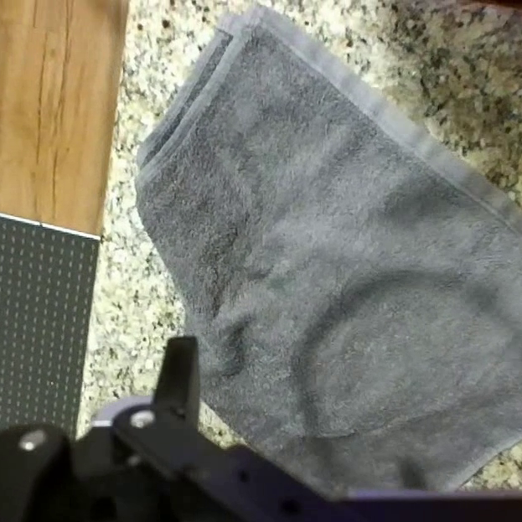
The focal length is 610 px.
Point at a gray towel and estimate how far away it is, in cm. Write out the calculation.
Location: (374, 283)
Opposite edges: (150, 135), (521, 436)
Apparent size = sqrt((521 - 150)**2 + (436 - 135)**2) = 478 px
Real size ~ 40.1 cm
Depth = focal length * real size / apparent size = 610 * 40.1 / 478 = 51.2 cm
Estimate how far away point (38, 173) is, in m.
1.48
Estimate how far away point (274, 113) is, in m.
0.49
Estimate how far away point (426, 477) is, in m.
0.55
